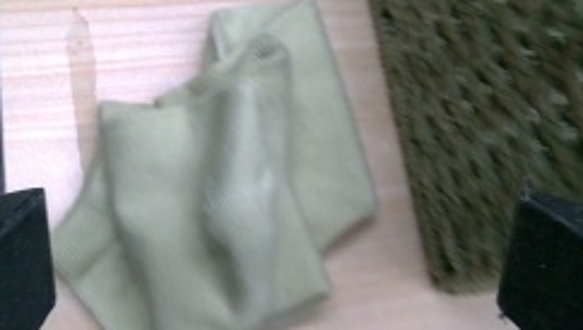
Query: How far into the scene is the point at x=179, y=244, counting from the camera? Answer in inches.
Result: 6.7
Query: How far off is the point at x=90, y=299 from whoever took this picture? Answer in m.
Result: 0.172
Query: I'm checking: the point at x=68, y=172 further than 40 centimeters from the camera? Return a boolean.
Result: false
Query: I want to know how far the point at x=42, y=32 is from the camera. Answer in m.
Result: 0.202
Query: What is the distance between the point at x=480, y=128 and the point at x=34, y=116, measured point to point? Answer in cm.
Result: 15.6
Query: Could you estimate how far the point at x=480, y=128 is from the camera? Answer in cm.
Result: 16.9
